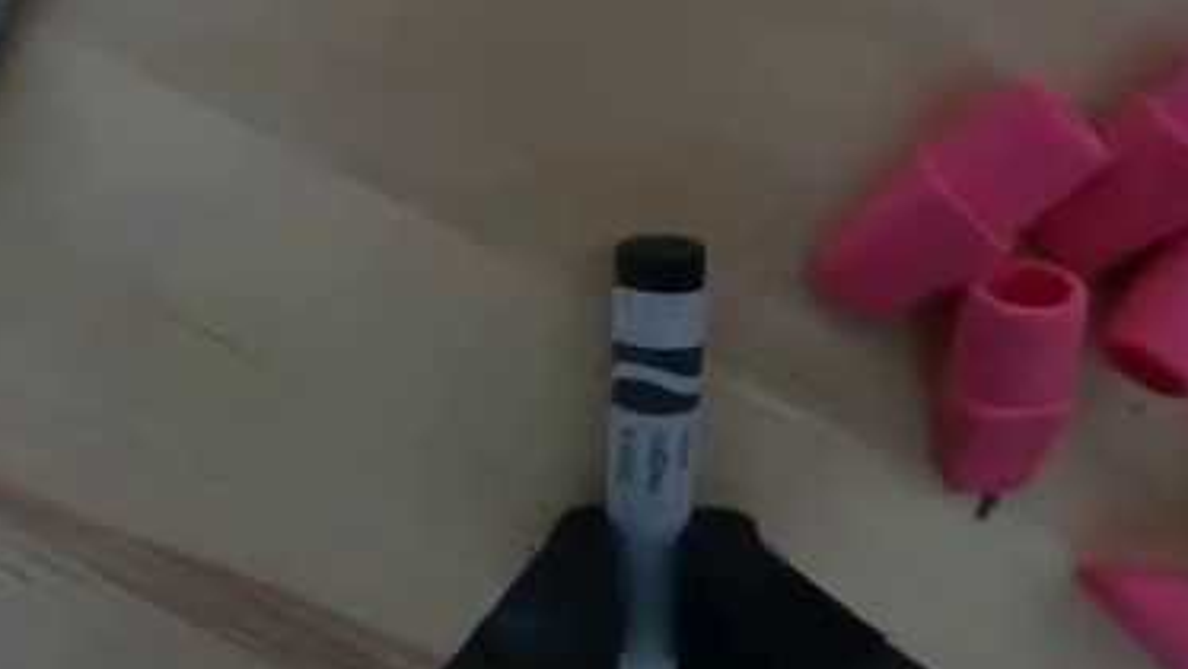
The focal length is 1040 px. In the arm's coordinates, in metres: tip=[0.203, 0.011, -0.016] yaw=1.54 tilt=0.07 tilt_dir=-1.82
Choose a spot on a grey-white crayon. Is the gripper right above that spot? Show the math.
Grey-white crayon: at (651, 393)
Spot straight below the gripper: (647, 539)
Gap right in the picture ≈ -0.001 m
Gap up in the picture ≈ 0.021 m
Picture right, in the arm's axes = (cos(yaw), sin(yaw)) = (cos(1.54), sin(1.54)) = (0.031, 1.000)
Picture up, in the arm's axes = (-sin(yaw), cos(yaw)) = (-1.000, 0.031)
Move = gap right · picture right + gap up · picture up = -0.001 · (0.031, 1.000) + 0.021 · (-1.000, 0.031) = (-0.021, 0.000) m
Goal = tip + move = (0.203, 0.011) + (-0.021, 0.000) = (0.182, 0.011) m
Distance to move = √((-0.021)² + 0.000²) = 0.021 m
Lined up (within 0.02 m)? 0.021 ≥ 0.02, so no
